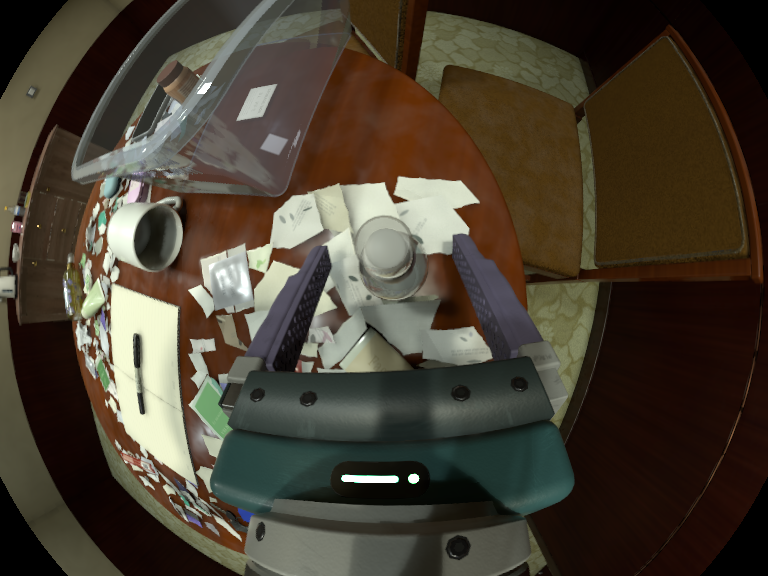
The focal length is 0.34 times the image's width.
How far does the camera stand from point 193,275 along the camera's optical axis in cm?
23.9

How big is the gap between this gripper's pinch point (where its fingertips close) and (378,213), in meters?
0.067

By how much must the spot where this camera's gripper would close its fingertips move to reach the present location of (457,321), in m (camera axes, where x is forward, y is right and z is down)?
(0.049, 0.059, 0.054)

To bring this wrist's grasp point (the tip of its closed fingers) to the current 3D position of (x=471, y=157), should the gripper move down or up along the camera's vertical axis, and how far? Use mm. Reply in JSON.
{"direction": "up", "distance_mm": 101}

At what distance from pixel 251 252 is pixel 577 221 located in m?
0.645

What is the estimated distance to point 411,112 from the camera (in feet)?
0.726

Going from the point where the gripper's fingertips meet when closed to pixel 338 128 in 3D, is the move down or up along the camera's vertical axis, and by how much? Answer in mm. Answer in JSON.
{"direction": "up", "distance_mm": 139}

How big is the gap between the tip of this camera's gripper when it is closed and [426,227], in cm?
6.6

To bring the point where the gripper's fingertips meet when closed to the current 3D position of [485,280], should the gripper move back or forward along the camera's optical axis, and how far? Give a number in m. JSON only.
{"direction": "back", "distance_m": 0.056}

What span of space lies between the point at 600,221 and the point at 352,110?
551mm

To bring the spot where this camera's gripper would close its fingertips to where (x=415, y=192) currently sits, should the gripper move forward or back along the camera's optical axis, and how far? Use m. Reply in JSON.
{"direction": "forward", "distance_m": 0.053}

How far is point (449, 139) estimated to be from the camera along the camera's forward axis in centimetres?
21.8

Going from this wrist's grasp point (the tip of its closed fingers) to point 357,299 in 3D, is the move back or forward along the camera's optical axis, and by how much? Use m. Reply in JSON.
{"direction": "forward", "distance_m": 0.051}

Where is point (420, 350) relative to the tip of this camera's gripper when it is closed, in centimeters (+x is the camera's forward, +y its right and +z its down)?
(5.0, 2.7, 7.9)

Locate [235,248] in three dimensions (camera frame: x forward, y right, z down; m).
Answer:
(0.234, -0.153, -0.041)

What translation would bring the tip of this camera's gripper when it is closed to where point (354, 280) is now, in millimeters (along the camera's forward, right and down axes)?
(48, -29, 18)

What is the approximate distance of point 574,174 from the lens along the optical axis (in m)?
0.473

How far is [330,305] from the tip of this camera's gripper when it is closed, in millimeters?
84

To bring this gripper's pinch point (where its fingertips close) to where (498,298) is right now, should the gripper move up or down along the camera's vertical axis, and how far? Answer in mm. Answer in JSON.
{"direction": "down", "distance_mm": 29}

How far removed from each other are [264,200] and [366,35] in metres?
0.656
